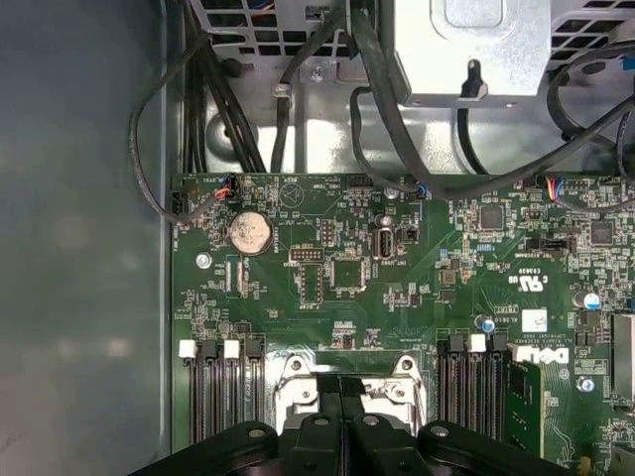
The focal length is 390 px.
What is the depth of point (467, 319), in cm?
20.1
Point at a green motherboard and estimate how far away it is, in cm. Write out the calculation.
Position in the image: (499, 290)
Endpoints: (172, 314), (610, 328)
Span in the image = √((610 - 172)² + (328 - 314)²) = 438 px
Physical span ≈ 22.6 cm
Depth = focal length · physical span / span in the image = 390 · 22.6 / 438 = 20.1 cm
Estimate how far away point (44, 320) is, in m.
0.107
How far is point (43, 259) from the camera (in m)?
0.107
